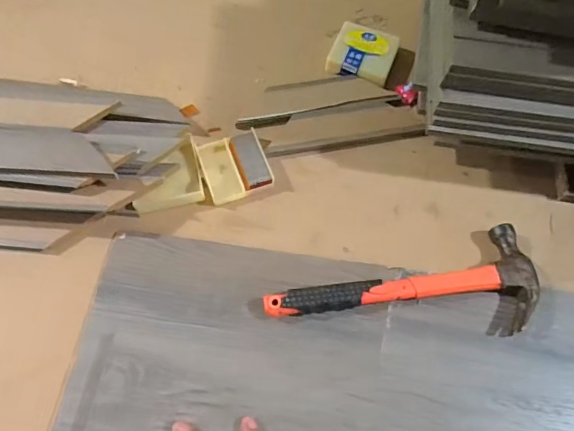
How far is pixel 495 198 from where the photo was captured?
1.540 ft

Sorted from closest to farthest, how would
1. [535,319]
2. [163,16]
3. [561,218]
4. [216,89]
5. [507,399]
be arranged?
1. [507,399]
2. [535,319]
3. [561,218]
4. [216,89]
5. [163,16]

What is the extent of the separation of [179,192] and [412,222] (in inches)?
9.46

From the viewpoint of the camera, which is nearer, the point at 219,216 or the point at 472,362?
the point at 472,362

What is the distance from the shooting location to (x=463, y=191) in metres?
0.474

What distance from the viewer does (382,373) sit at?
378mm

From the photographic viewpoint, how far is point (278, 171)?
18.72 inches

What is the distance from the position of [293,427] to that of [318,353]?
0.062m

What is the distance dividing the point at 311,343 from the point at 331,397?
0.048 meters

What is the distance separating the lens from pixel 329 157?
482 millimetres

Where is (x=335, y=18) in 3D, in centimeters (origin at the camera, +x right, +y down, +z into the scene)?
(6.2, -25.4, 58.2)

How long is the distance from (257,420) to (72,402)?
0.155 m

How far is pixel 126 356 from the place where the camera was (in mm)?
374

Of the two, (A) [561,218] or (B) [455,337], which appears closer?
(B) [455,337]

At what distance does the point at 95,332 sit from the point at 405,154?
0.354 metres

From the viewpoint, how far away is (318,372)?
0.377 metres

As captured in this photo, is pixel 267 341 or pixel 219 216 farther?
pixel 219 216

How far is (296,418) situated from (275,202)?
0.676 ft

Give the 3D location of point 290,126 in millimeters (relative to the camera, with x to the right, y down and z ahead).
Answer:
(4, -98, 493)

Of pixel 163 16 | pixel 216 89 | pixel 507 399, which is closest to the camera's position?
pixel 507 399

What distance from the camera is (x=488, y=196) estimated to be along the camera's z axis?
0.471 m

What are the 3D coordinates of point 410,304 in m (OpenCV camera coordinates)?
(0.114, 0.082, 0.416)

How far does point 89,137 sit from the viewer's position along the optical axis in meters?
0.430
